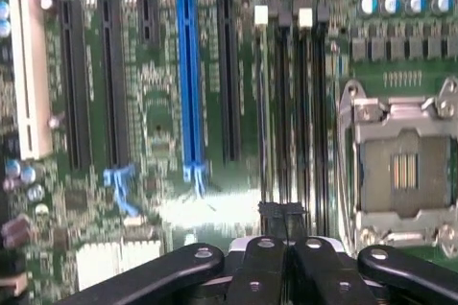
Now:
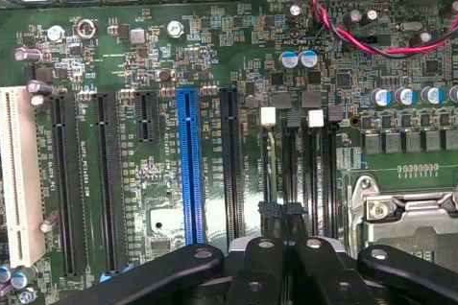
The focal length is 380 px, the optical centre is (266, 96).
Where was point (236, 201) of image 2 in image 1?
[232, 106]
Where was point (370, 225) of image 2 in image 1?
[357, 127]
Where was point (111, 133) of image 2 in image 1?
[115, 37]
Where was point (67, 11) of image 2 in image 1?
out of view
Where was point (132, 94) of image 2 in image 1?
[134, 3]
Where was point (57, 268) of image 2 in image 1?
[63, 167]
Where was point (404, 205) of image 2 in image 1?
[389, 109]
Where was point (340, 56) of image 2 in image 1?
out of view
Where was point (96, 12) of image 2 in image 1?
out of view
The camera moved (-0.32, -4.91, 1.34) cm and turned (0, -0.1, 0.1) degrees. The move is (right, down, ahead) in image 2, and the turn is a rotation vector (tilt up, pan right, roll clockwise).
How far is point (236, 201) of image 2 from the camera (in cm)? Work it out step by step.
Same point in image 1: (232, 106)
Lens distortion: small
Corrected for the turn = (232, 106) rotated by (0, 0.1, -0.1) degrees = (233, 106)
Parallax in y = 106 - 201 = -95 px
Pixels from centre = 106 - 96 = 10 px
Depth = (focal length * move down - pixels from centre * move ahead) / parallax = (380 * (-4.91) - 10 * 1.34) / (-95) = (-1865.8 - 13.4) / (-95) = -1879.2 / (-95) = 19.8 cm
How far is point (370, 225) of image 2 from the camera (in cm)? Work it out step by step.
Same point in image 1: (357, 127)
Lens distortion: small
Corrected for the turn = (357, 127) rotated by (0, 0.1, -0.1) degrees = (358, 127)
Parallax in y = 127 - 225 = -98 px
Pixels from centre = 127 - 96 = 31 px
Depth = (focal length * move down - pixels from centre * move ahead) / parallax = (380 * (-4.91) - 31 * 1.34) / (-98) = (-1865.8 - 41.54) / (-98) = -1907.34 / (-98) = 19.5 cm
